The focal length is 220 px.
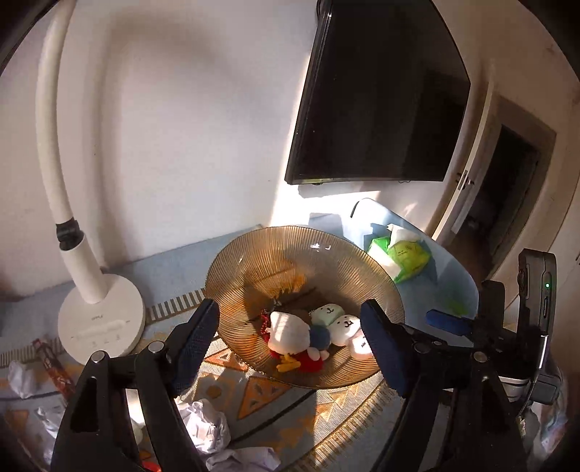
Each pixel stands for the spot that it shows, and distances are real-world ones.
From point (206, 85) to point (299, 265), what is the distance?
0.329 metres

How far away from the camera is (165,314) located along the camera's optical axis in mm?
271

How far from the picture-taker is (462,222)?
9.156 feet

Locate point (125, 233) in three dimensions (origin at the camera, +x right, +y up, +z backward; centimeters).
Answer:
(-25.8, 1.4, -28.7)

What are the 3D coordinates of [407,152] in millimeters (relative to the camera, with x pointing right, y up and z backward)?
(302, 225, -467)

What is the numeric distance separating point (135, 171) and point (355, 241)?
47.9cm

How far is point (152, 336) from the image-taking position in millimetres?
238

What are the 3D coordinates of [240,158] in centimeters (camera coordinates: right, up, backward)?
(-7.9, 14.1, -34.9)

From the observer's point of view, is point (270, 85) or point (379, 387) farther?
point (270, 85)

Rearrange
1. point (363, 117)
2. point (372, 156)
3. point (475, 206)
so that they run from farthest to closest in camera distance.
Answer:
point (475, 206)
point (372, 156)
point (363, 117)

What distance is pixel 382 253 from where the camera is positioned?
0.421 m

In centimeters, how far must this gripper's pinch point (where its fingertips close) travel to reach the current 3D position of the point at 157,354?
8.2

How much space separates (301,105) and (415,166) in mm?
463

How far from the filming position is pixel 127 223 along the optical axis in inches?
11.10

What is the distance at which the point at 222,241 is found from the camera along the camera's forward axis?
0.414 metres

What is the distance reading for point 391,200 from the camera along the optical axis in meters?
0.850

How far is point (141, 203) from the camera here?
0.928ft

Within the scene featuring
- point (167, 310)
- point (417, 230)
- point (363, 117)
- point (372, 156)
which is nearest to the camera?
point (167, 310)

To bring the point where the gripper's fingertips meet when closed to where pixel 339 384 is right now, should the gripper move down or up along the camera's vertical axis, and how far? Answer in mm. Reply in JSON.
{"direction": "down", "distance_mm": 110}

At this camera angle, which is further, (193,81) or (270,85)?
(270,85)

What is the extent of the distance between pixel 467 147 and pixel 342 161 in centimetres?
183.6

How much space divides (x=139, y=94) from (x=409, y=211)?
126.1 centimetres

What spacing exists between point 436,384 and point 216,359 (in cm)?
25.7

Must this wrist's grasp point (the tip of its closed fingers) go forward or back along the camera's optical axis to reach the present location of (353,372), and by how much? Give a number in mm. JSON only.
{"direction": "forward", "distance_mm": 87}

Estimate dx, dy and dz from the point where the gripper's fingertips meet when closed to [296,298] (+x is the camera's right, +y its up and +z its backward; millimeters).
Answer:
(15, -56, -218)

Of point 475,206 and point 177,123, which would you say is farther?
point 475,206

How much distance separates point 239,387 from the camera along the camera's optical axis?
0.218 meters
